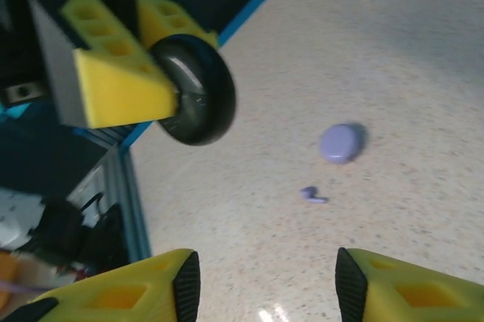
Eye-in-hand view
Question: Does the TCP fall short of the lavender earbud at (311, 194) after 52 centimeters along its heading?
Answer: no

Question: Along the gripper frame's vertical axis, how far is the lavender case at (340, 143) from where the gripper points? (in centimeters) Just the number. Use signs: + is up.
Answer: -8.6

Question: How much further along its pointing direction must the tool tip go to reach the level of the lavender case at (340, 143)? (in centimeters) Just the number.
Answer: 25.8

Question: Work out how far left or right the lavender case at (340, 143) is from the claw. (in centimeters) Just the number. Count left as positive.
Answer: -8.5

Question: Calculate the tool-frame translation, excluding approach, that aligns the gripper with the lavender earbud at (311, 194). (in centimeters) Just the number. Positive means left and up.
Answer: [-5.4, -14.4]

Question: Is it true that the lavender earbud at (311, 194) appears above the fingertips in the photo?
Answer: yes

